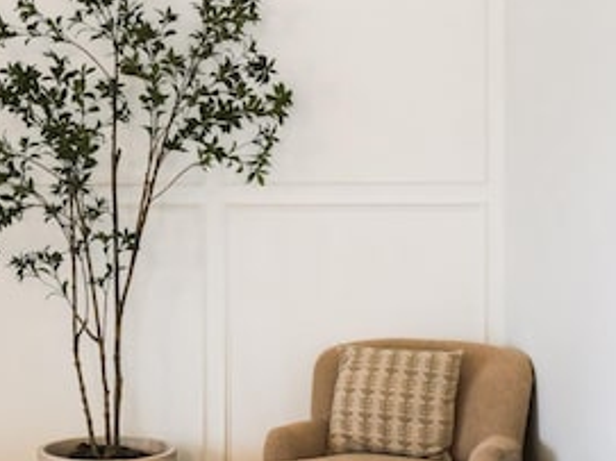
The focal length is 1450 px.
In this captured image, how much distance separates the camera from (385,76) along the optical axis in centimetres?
493

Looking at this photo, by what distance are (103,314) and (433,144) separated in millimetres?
1253

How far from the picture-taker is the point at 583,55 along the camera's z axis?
4116 millimetres

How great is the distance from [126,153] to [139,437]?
96 centimetres

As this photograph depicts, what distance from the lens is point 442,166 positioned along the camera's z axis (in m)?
4.96

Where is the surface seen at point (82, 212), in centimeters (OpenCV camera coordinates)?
(-72, -6, 461)

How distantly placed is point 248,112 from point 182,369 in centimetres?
97

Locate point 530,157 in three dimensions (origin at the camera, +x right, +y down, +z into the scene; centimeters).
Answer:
(70, -23, 464)

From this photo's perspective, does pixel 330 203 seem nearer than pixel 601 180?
No

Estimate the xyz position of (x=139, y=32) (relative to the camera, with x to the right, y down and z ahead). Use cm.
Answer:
(-53, -62, 454)

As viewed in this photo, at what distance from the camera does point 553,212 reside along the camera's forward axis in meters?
4.41

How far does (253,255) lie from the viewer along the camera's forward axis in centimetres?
494

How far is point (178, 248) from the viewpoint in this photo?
4.91 m

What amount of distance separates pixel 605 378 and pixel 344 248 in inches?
49.3

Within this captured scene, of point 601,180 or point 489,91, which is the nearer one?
point 601,180

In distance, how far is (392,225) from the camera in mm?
4965

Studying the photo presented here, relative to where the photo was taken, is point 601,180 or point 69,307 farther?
point 69,307

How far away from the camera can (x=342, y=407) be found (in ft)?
15.1

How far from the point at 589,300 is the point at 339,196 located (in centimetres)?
113

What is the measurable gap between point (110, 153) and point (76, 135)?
392 millimetres

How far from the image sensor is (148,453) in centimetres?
467
